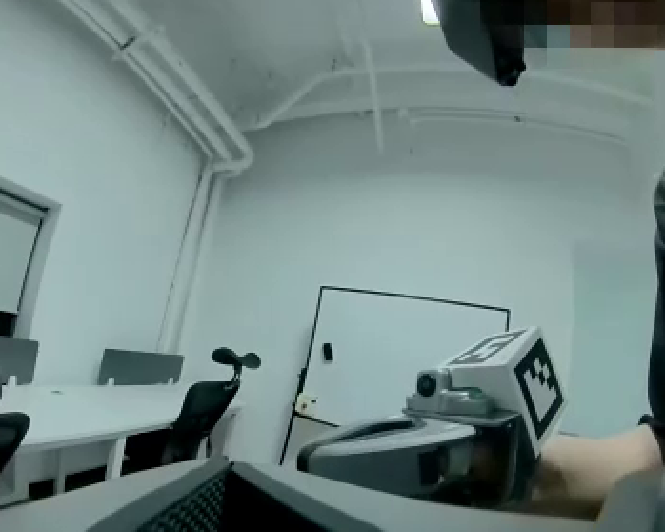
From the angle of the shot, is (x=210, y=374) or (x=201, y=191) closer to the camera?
(x=210, y=374)

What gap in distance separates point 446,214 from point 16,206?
9.570ft

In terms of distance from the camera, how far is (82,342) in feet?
4.133

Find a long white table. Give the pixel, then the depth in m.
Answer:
[75,412], 0.816 m

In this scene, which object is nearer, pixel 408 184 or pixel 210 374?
pixel 210 374

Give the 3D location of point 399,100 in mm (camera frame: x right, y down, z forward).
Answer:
(603, -1349, 2397)

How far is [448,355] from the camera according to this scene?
6.135ft

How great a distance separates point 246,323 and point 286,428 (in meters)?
0.905

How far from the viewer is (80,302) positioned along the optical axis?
1.272m

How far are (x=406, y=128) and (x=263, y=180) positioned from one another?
4.551 feet

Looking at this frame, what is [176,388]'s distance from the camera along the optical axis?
1.864 meters

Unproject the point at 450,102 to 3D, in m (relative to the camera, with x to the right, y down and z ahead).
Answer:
(1.024, -1.334, 2.380)

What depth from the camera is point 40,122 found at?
0.998 metres

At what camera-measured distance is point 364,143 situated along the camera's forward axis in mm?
2699

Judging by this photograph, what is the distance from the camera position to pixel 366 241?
93.84 inches

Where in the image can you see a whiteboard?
(404, 357)

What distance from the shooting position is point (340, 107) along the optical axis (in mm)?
2592

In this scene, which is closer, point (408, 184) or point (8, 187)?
point (8, 187)

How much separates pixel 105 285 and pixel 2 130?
1.114 metres
